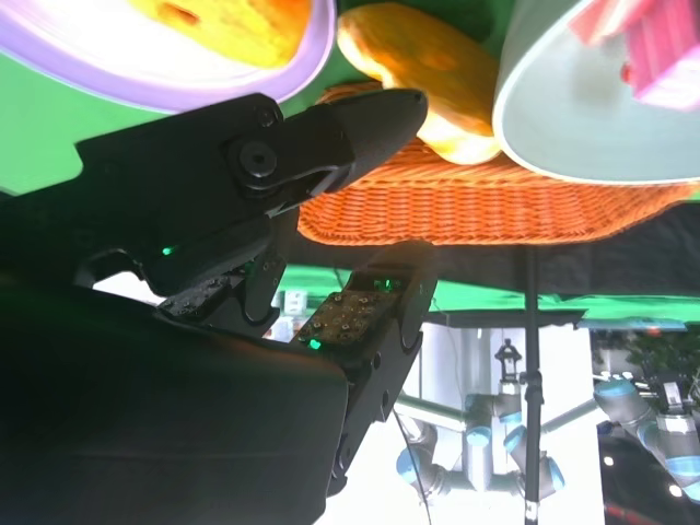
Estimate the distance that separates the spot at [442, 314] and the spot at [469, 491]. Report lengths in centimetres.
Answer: 89.3 centimetres
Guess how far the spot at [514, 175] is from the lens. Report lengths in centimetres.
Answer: 25.3 centimetres
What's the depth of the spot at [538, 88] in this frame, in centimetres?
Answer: 22.6 centimetres
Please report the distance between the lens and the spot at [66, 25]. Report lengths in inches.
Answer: 9.7 inches
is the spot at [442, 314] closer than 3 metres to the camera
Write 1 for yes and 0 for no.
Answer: 1
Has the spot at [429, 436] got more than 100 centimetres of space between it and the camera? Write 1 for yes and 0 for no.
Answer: 1
